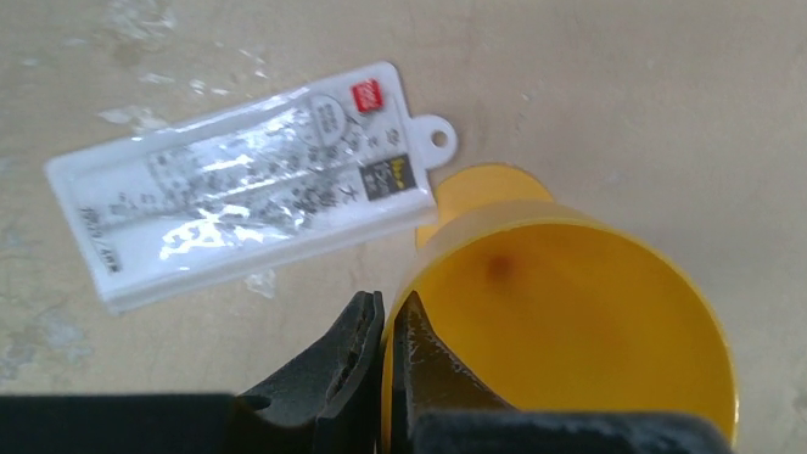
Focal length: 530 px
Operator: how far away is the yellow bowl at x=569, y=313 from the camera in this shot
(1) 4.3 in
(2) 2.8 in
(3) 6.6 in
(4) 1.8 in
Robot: 3
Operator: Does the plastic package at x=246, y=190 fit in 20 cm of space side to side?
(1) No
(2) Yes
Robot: 2
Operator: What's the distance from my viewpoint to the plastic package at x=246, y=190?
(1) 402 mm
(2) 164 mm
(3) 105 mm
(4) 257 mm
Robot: 4
